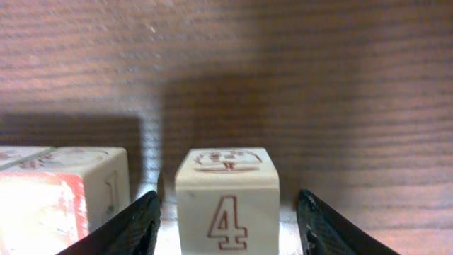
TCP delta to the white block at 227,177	0.001 m right / 0.028 m up / 0.015 m back
